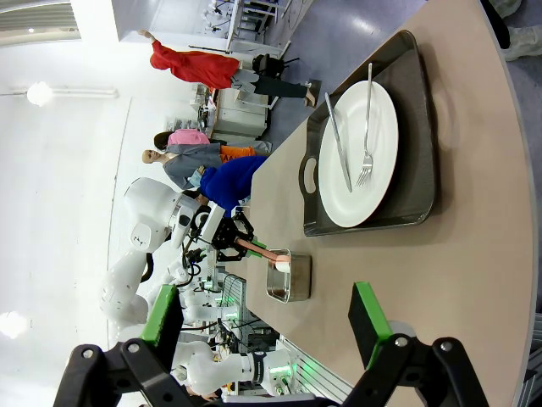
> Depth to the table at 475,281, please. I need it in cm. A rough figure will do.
28
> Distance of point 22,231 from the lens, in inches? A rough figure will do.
153
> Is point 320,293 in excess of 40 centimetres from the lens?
yes
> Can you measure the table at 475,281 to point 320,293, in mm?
391
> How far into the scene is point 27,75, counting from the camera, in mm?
3684
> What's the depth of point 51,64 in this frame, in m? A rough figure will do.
3.70
